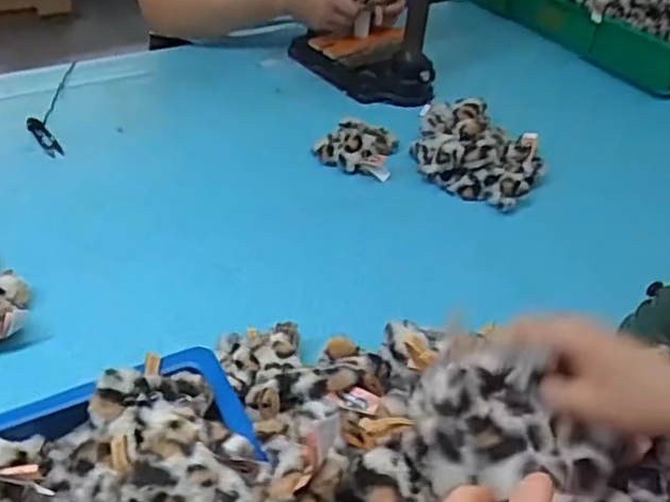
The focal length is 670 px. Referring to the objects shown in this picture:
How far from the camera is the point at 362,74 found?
1.089 m

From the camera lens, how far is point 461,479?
373mm

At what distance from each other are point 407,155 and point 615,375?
62.3cm

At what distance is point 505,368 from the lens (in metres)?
0.430

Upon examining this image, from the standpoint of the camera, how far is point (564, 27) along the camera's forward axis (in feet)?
4.040

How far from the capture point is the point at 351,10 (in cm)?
110.9

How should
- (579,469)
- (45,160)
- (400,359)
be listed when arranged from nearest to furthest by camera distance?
(579,469)
(400,359)
(45,160)

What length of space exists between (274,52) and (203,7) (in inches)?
6.30

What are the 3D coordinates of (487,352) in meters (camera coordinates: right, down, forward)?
(0.095, 0.066, 0.432)

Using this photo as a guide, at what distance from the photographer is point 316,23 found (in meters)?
1.144

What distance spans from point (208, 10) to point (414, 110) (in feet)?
1.420

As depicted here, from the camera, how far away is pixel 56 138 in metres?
0.952

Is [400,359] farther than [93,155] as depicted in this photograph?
No

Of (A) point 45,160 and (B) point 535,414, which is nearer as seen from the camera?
(B) point 535,414

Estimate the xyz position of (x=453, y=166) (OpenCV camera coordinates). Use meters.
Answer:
(0.154, -0.108, 0.917)

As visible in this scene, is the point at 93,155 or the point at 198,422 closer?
the point at 198,422

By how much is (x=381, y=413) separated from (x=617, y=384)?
17.8 centimetres

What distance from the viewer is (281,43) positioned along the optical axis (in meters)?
1.242

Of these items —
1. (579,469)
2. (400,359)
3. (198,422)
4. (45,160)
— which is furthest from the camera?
(45,160)

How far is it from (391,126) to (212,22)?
17.02 inches

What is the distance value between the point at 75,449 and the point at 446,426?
266 mm

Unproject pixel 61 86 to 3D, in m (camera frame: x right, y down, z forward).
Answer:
(-0.434, -0.257, 1.057)

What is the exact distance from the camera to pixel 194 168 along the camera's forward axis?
970 millimetres
